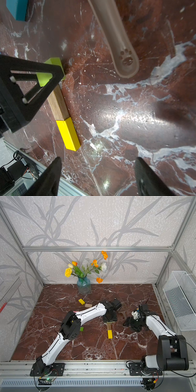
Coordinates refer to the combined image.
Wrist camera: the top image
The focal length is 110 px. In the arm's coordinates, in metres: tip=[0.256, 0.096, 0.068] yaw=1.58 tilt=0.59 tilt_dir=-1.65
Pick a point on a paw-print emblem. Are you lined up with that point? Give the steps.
Paw-print emblem: pixel (126, 58)
Spot straight below the gripper: (125, 122)
Gap right in the picture ~ -0.002 m
Gap up in the picture ~ 0.075 m
Picture right, in the arm's axes = (cos(yaw), sin(yaw)) = (cos(1.58), sin(1.58)) = (-0.009, 1.000)
Picture up, in the arm's axes = (-sin(yaw), cos(yaw)) = (-1.000, -0.009)
Move = gap right * picture right + gap up * picture up = -0.002 * (-0.009, 1.000) + 0.075 * (-1.000, -0.009) = (-0.075, -0.003) m
Goal = tip + move = (0.256, 0.096) + (-0.075, -0.003) = (0.181, 0.093) m
Distance to move = sqrt((-0.075)**2 + (-0.003)**2) = 0.075 m
Lined up (within 0.02 m)? 0.075 >= 0.02, so no
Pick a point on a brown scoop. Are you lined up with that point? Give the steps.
Brown scoop: pixel (111, 28)
Spot straight below the gripper: (125, 122)
Gap right in the picture ~ -0.017 m
Gap up in the picture ~ 0.098 m
Picture right, in the arm's axes = (cos(yaw), sin(yaw)) = (cos(1.58), sin(1.58)) = (-0.009, 1.000)
Picture up, in the arm's axes = (-sin(yaw), cos(yaw)) = (-1.000, -0.009)
Move = gap right * picture right + gap up * picture up = -0.017 * (-0.009, 1.000) + 0.098 * (-1.000, -0.009) = (-0.098, -0.018) m
Goal = tip + move = (0.256, 0.096) + (-0.098, -0.018) = (0.158, 0.078) m
Distance to move = sqrt((-0.098)**2 + (-0.018)**2) = 0.100 m
Lined up (within 0.02 m)? 0.100 >= 0.02, so no
